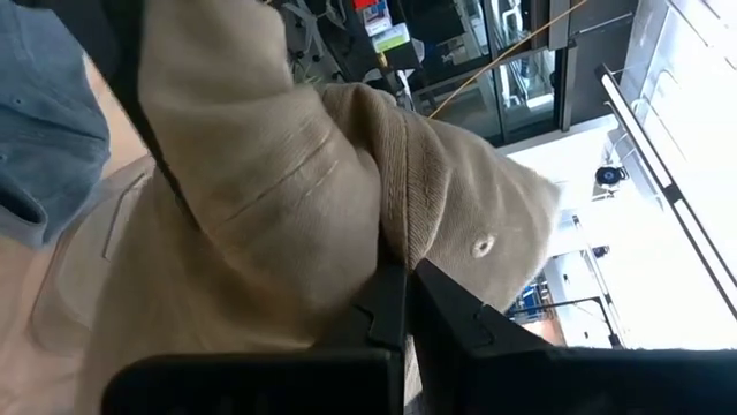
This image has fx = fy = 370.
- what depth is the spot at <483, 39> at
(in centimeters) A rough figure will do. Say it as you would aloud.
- four hundred four centimetres
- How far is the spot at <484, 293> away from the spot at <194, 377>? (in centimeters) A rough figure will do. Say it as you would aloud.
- ten centimetres
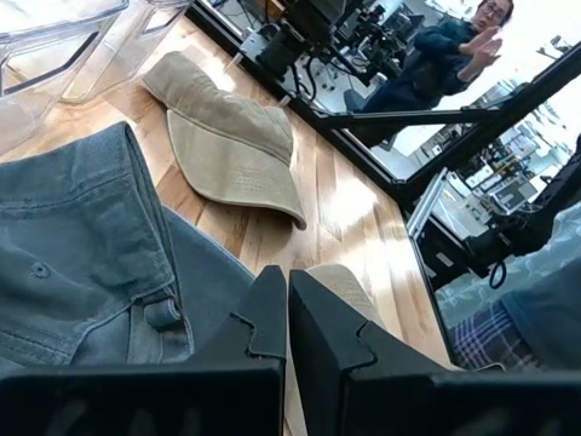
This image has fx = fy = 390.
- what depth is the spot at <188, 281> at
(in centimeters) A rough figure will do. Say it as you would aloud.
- twenty-two centimetres
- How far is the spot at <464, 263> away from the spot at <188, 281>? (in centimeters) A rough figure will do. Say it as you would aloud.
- seventy-three centimetres
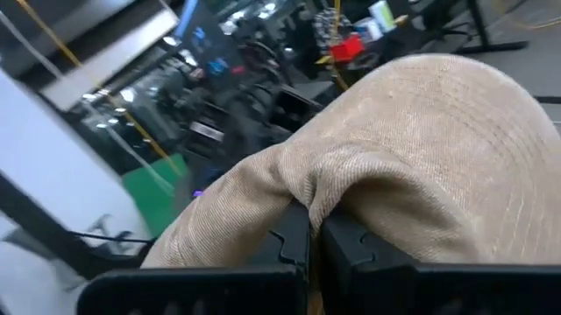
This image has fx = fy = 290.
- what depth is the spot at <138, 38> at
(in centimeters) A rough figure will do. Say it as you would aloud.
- three hundred twenty-four centimetres
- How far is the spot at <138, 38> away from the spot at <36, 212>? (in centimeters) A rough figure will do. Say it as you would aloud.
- three hundred thirty-six centimetres
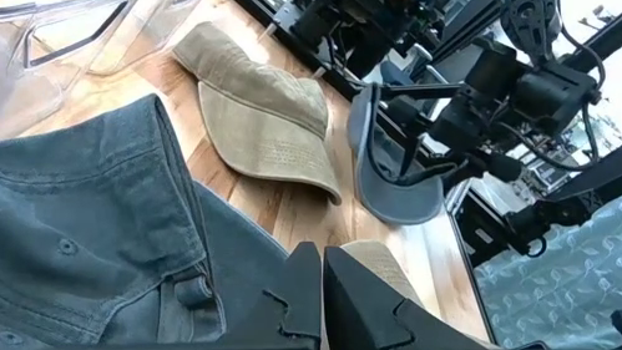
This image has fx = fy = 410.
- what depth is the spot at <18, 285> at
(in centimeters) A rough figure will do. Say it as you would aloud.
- fifteen centimetres
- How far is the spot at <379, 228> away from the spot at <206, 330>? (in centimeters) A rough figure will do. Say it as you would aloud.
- thirty centimetres
